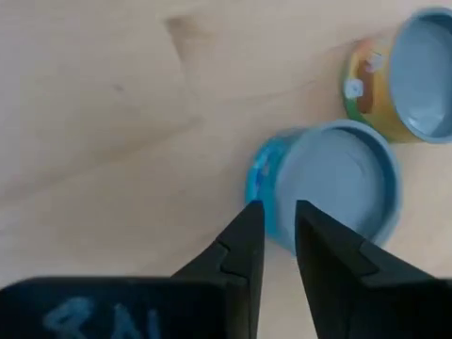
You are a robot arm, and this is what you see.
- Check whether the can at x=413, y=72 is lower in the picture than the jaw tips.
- no
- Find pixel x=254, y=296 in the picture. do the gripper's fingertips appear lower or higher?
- higher
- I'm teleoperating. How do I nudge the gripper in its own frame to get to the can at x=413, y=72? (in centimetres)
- right 7.3 centimetres; up 4.7 centimetres; forward 6.0 centimetres
